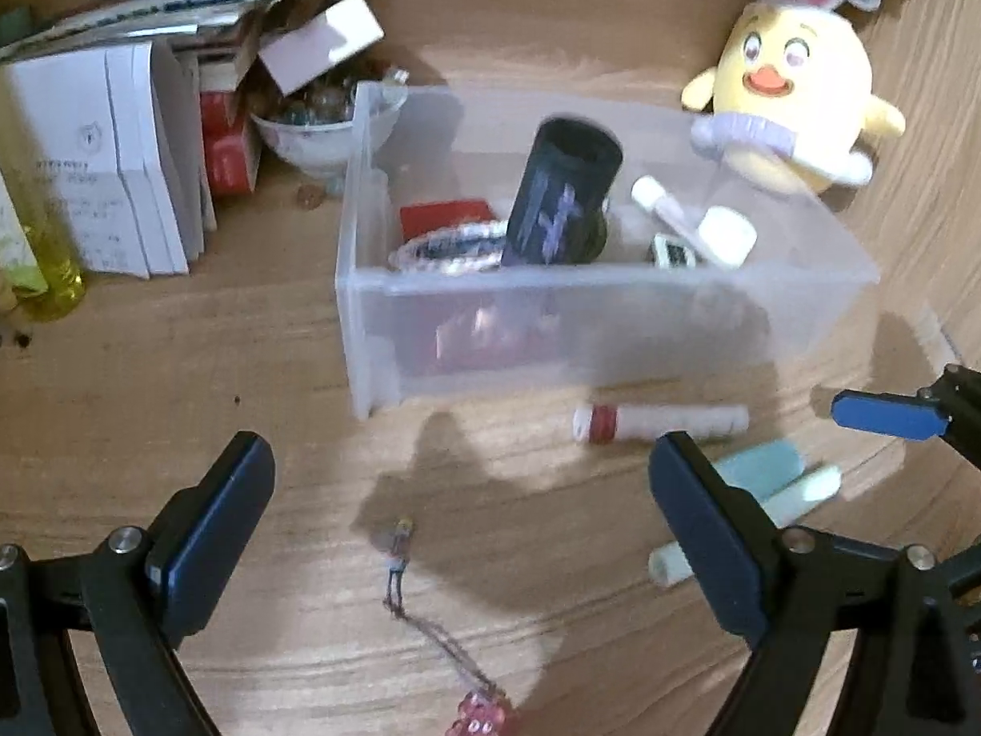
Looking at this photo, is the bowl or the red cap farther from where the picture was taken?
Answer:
bowl
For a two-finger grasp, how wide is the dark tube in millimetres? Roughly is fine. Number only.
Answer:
25
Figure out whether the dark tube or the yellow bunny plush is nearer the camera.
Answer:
dark tube
